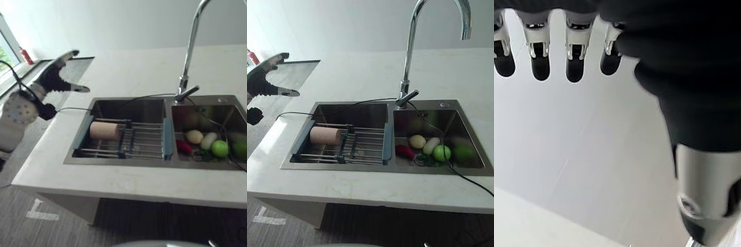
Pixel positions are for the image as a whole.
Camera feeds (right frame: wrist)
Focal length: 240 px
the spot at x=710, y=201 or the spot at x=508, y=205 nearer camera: the spot at x=710, y=201
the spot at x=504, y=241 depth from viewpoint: 52.4 centimeters
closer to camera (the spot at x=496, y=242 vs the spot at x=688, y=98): the spot at x=688, y=98
